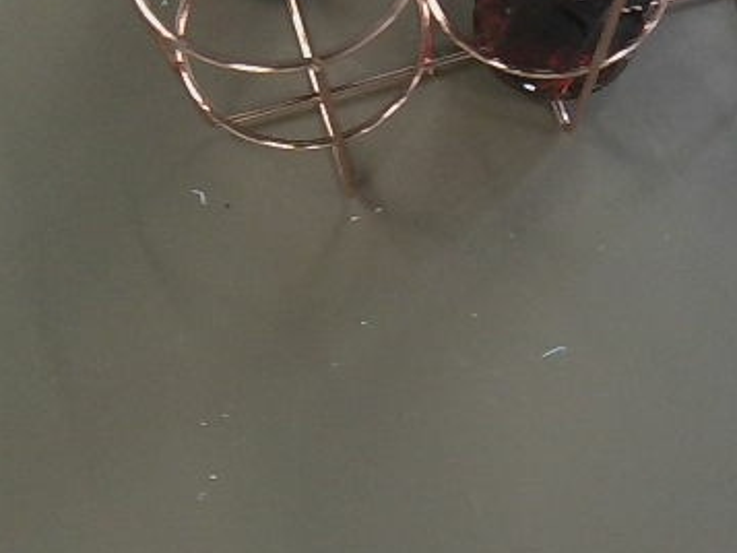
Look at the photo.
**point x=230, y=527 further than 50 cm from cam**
no

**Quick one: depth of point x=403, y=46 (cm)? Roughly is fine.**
39

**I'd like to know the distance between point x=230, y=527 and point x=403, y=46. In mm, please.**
196

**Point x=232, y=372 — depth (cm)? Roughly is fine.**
36

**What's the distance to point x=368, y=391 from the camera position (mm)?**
354

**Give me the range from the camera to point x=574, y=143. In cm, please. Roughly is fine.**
37

